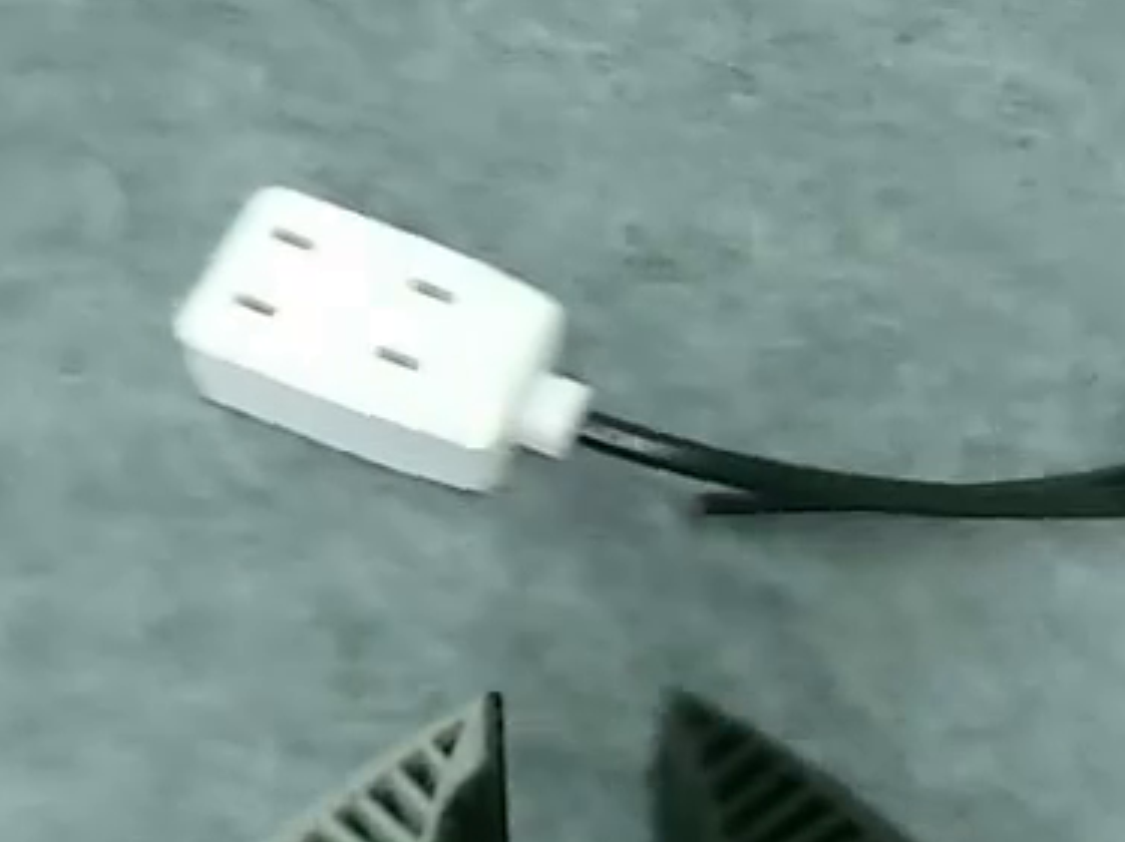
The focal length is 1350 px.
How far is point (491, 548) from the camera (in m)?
0.204
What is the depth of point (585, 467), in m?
0.213
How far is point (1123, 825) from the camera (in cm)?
20.3
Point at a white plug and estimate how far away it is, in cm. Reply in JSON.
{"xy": [335, 326], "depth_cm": 19.2}
